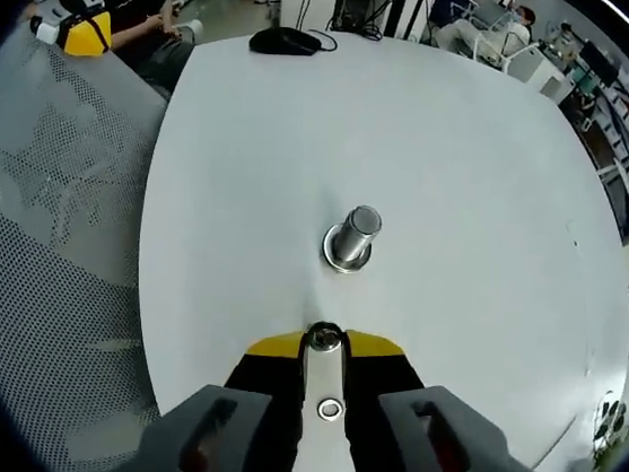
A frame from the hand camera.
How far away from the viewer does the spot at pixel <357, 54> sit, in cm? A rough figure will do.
30
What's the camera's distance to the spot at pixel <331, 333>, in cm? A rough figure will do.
12
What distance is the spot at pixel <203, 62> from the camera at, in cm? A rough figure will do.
28
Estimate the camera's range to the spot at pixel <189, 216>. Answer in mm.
190
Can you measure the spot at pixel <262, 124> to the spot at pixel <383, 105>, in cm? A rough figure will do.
15
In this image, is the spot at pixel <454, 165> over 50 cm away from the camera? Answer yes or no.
No.
